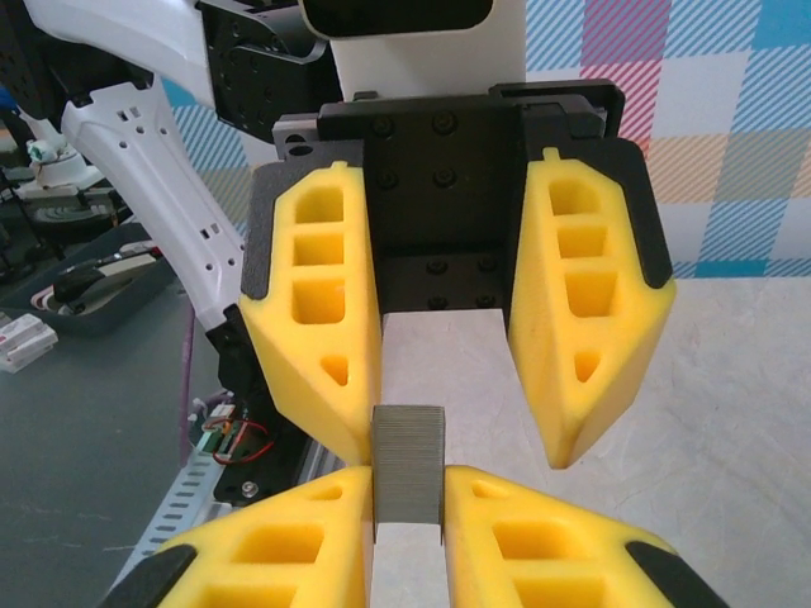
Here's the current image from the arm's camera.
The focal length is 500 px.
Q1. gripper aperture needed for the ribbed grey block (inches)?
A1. 0.5 inches

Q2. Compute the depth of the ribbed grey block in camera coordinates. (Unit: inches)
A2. 3.5 inches

